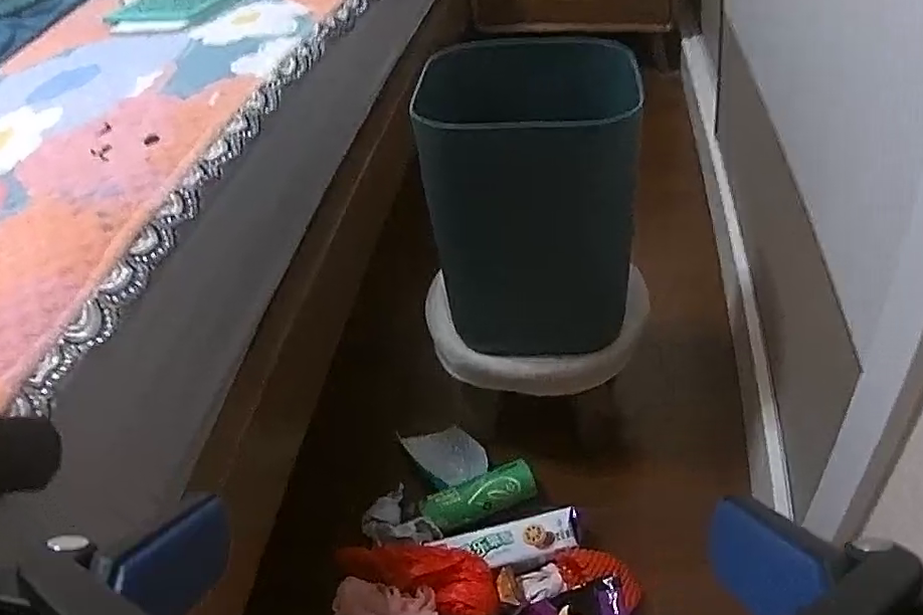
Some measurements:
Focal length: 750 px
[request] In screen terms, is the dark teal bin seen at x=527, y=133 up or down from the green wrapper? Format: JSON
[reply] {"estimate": "up"}
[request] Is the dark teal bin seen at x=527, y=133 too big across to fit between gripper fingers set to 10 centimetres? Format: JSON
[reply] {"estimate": true}
